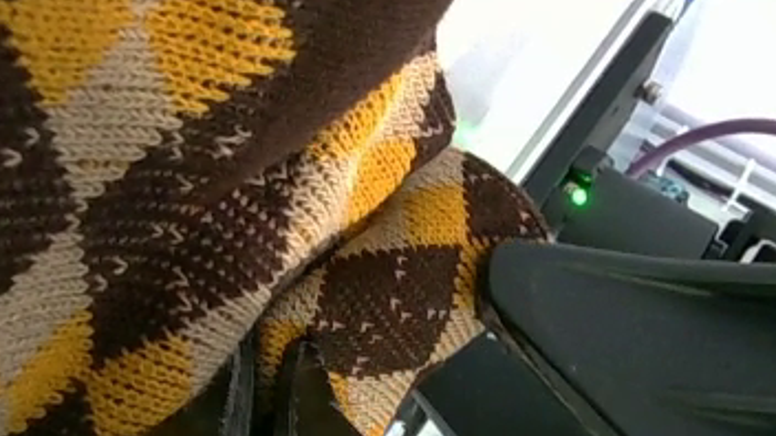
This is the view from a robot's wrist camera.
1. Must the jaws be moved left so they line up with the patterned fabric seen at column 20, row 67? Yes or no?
Yes
